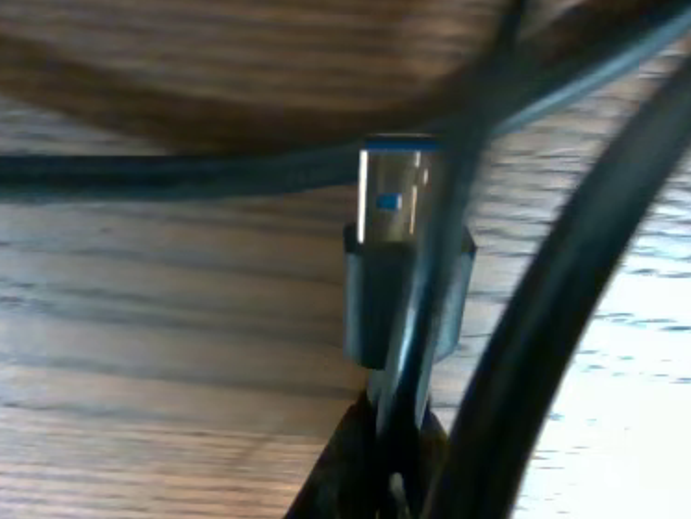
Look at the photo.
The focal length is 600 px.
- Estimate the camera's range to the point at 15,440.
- Estimated at 108 millimeters.
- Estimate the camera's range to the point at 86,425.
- Estimated at 105 millimeters.
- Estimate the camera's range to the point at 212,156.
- Estimated at 80 millimeters.
